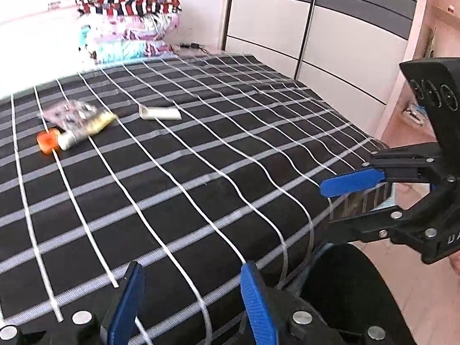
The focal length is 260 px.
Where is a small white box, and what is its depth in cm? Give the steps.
Position in the image: (160, 112)
Endpoints: (138, 111), (181, 115)
Size in the image = √((181 - 138)² + (115 - 111)²) = 43 px
Physical size ≈ 5.9 cm
Depth = focal length × physical size / size in the image = 260 × 5.9 / 43 = 35.7 cm
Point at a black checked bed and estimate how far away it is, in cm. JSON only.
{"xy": [144, 186], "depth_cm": 23.9}
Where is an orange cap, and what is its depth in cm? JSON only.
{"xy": [48, 141], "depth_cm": 26.1}
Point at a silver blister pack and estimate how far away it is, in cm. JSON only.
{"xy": [68, 112], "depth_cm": 30.4}
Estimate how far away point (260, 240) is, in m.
0.213
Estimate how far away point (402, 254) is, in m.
1.105
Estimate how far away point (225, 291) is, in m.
0.185
